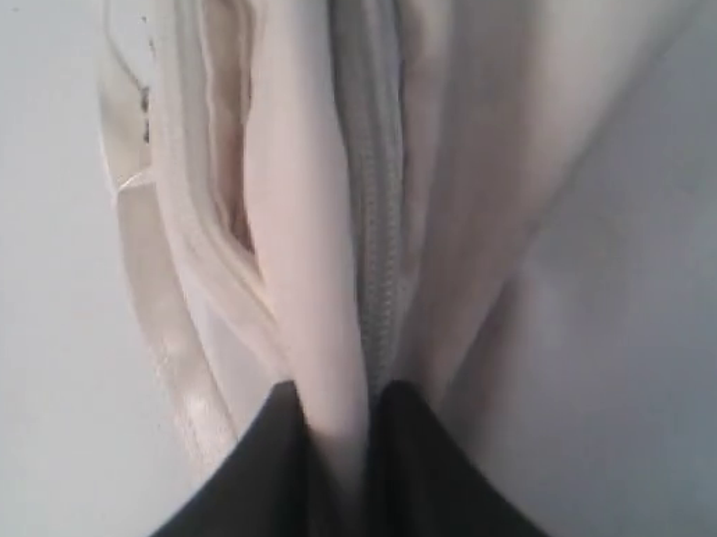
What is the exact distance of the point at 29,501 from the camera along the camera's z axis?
0.870ft

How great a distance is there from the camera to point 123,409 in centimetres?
27.7

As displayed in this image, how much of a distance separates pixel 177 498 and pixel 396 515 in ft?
0.63

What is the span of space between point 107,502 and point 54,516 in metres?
0.02

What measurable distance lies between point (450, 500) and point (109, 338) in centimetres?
23.6

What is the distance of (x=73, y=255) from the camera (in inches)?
11.80

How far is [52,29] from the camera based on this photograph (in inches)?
13.43

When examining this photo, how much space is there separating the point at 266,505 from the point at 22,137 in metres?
0.30

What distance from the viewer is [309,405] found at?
0.343 feet

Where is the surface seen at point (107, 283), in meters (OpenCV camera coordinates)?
(-0.109, 0.006, 0.295)

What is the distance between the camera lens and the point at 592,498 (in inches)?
8.62

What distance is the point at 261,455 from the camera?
0.297ft

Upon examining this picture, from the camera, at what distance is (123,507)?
264mm

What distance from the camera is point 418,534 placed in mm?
77

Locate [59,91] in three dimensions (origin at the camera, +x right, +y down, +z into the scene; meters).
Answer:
(-0.145, -0.086, 0.329)

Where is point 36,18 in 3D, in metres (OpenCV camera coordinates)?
(-0.164, -0.127, 0.344)

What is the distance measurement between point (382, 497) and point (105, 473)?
0.646 ft

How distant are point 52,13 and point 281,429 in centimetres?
32.5
